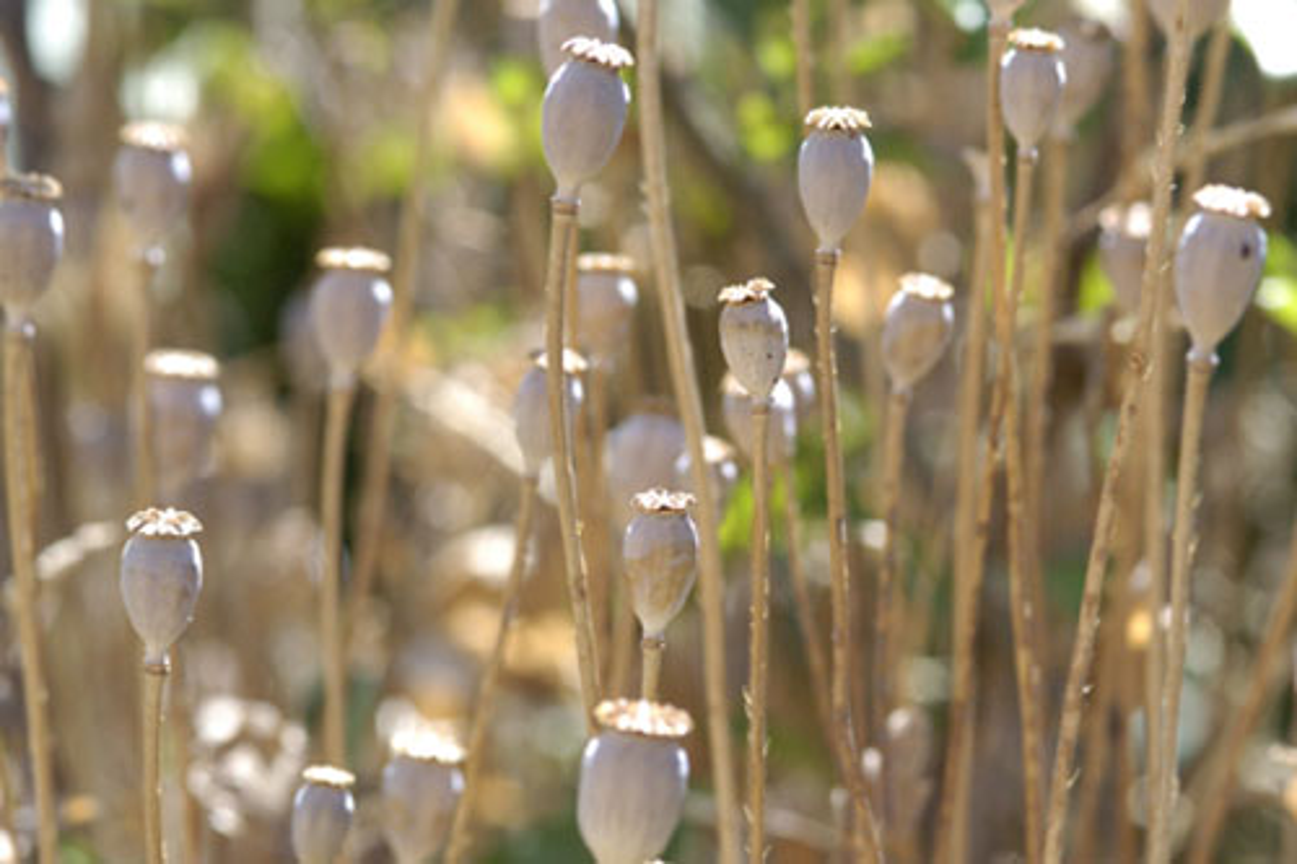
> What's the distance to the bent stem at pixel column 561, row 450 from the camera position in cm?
77.6 cm
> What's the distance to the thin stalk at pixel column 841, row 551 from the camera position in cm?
81.1 cm
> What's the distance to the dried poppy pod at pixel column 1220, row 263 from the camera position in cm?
81.2 cm
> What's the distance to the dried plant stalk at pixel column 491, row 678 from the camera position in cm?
87.2 cm
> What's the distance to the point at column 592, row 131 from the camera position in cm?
78.6 cm
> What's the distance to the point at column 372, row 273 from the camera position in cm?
96.4 cm
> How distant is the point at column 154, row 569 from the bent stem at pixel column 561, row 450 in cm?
12.8 cm
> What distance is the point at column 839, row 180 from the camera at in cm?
80.3 cm
